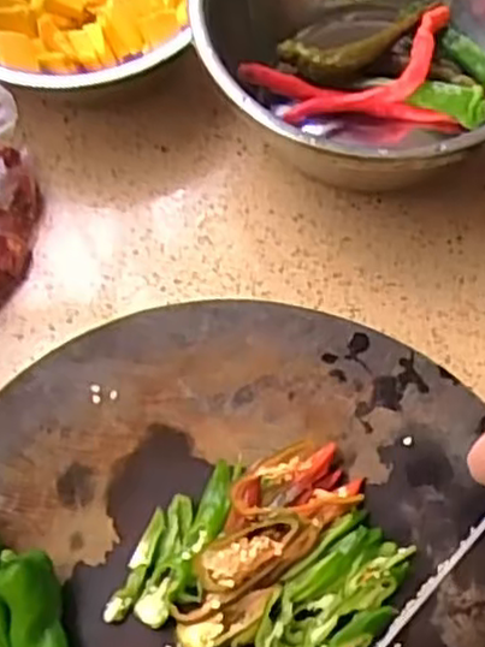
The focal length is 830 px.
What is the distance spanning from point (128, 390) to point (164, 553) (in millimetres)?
98

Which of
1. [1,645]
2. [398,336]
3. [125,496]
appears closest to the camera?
[1,645]

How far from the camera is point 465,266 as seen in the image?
546 mm

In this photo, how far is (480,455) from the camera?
0.327m

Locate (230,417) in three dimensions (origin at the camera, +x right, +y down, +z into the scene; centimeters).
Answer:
(-0.6, 5.4, 46.8)

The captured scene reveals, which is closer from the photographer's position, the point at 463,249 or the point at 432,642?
the point at 432,642

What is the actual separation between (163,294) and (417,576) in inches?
9.84

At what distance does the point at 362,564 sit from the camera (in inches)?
16.37

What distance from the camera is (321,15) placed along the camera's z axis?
0.628 metres

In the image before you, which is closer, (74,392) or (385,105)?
(74,392)

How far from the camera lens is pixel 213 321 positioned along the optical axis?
1.622 feet

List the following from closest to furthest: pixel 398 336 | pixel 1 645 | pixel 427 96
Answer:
1. pixel 1 645
2. pixel 398 336
3. pixel 427 96

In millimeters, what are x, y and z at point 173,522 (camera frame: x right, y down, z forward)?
(-36, 106, 438)

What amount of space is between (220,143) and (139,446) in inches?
9.84

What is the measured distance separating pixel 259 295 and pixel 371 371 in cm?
10.9

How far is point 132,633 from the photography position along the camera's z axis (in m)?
0.421

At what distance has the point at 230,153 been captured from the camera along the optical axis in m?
0.607

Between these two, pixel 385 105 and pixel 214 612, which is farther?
pixel 385 105

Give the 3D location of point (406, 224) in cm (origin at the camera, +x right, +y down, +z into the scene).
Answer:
(11.4, -6.7, 56.9)

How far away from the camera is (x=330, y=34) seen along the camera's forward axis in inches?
25.17

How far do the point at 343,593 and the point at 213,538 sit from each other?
72 mm

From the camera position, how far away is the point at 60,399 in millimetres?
480

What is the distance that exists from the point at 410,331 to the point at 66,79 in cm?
26.8
